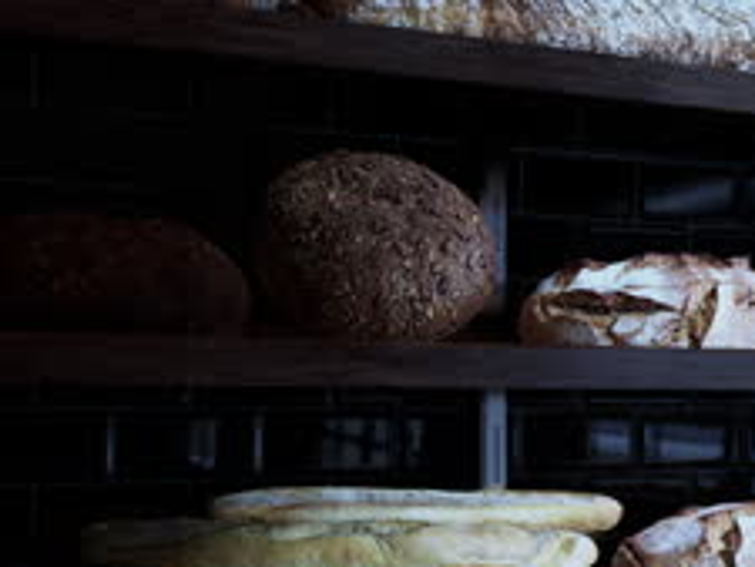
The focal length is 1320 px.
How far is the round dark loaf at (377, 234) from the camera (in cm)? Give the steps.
Opposite edges: (256, 248), (496, 249)
Real span ≈ 24.3 cm
Span in pixels = √((496 - 256)² + (249 - 248)²) = 240 px
Depth = focal length · real span / span in pixels = 1320 · 24.3 / 240 = 133.7 cm
